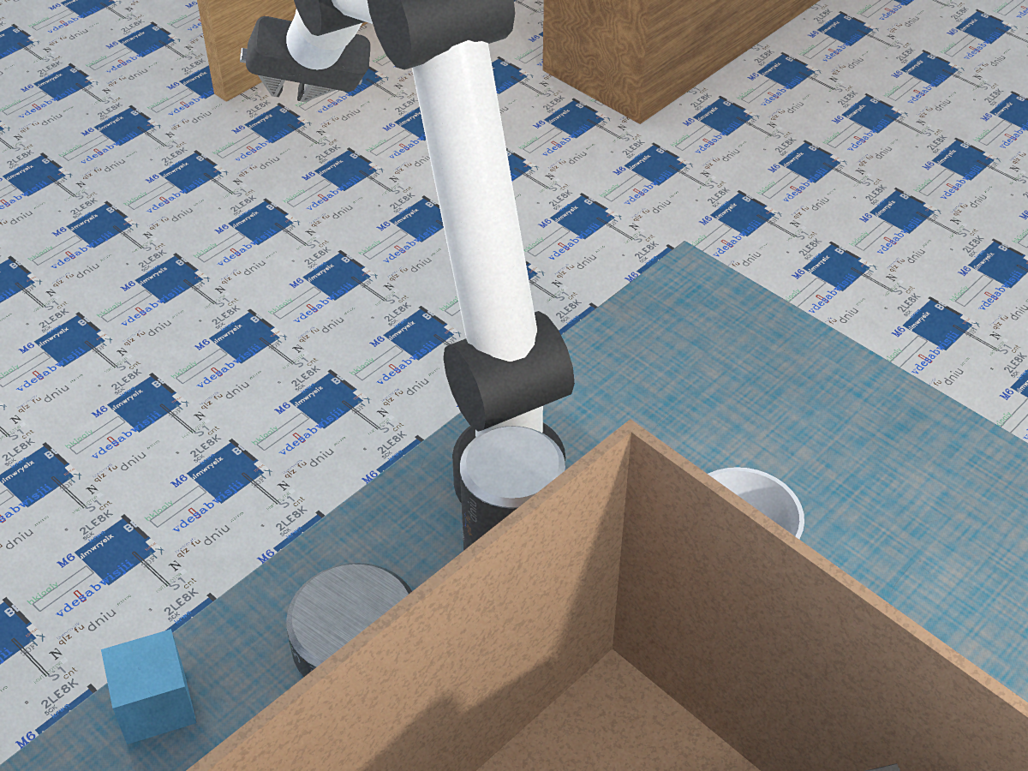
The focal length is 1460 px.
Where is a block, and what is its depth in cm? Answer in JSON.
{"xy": [147, 686], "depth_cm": 88.9}
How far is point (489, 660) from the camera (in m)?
0.822
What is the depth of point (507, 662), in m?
0.841
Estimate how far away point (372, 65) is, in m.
2.468
